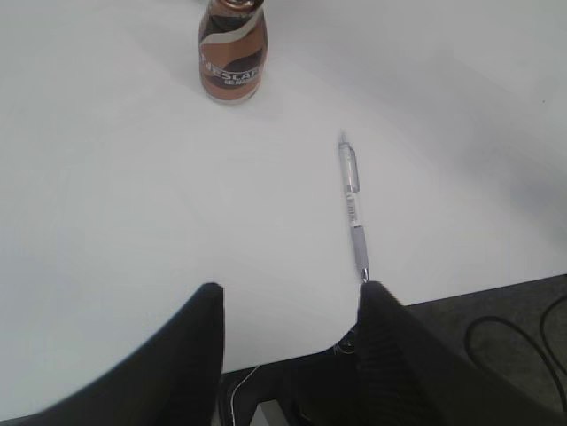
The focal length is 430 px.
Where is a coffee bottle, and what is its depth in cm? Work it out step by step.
Location: (233, 35)
Endpoints: (199, 51), (267, 51)
Apparent size = 267 - 199 = 68 px
True size ≈ 5.4 cm
Distance = focal length · true size / apparent size = 430 · 5.4 / 68 = 34.1 cm
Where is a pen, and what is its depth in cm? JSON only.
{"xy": [351, 184], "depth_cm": 41.8}
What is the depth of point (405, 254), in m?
0.42
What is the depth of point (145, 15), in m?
0.42
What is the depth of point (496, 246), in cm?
44.1
